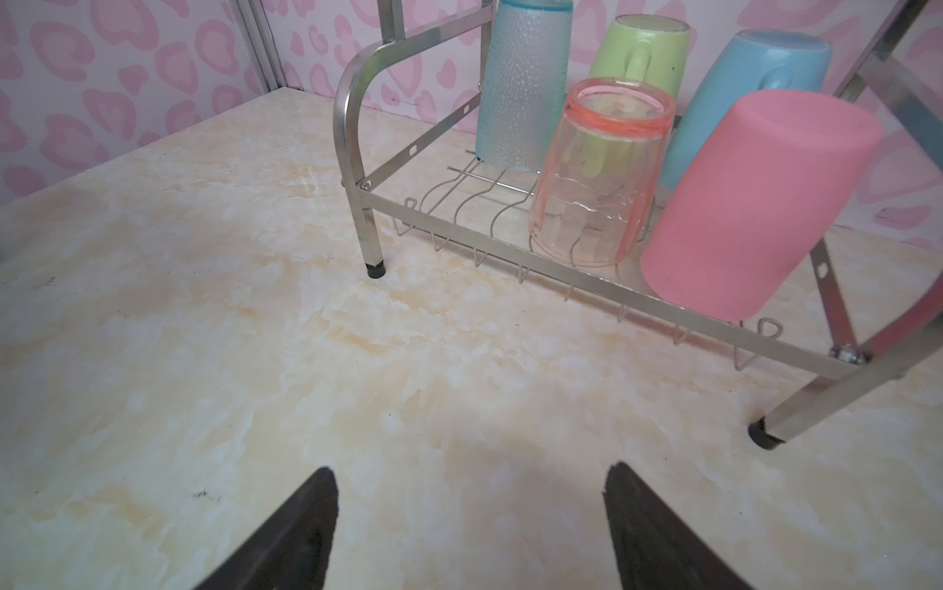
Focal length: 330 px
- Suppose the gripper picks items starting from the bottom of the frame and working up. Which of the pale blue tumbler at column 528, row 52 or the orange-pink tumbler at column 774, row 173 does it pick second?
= the pale blue tumbler
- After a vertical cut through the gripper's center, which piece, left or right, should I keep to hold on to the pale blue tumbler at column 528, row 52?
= right
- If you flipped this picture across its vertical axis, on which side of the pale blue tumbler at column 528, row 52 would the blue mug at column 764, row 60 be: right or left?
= left
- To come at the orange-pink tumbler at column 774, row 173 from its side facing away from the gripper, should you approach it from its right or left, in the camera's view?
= right
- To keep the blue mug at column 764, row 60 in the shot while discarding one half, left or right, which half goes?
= left
